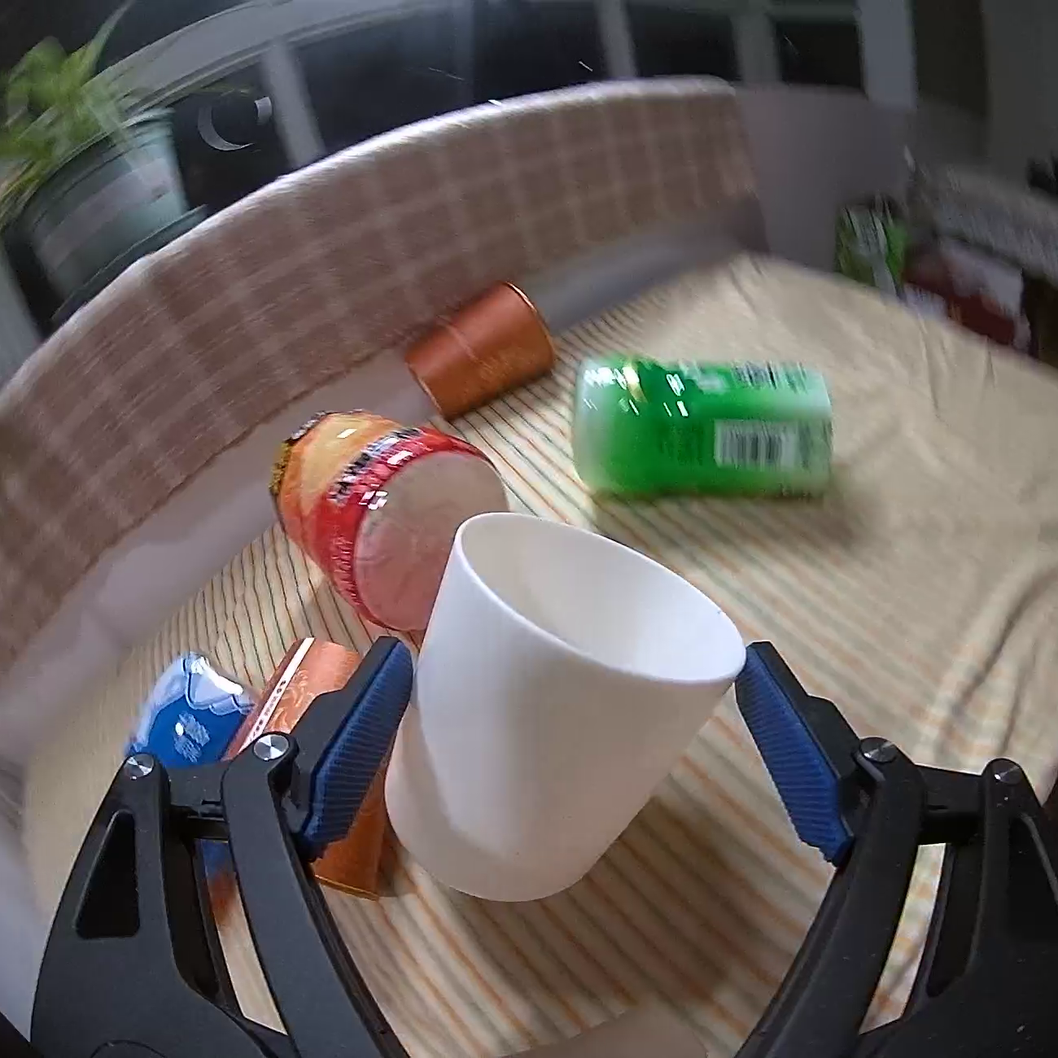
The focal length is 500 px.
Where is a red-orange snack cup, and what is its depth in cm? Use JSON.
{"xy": [372, 505], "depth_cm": 16.4}
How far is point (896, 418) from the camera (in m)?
0.251
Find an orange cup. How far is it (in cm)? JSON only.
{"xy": [482, 351], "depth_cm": 29.6}
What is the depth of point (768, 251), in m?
0.522
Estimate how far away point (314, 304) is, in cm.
24.8
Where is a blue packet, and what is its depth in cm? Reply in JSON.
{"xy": [189, 721], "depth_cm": 13.8}
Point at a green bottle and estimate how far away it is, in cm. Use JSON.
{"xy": [706, 428], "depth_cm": 20.5}
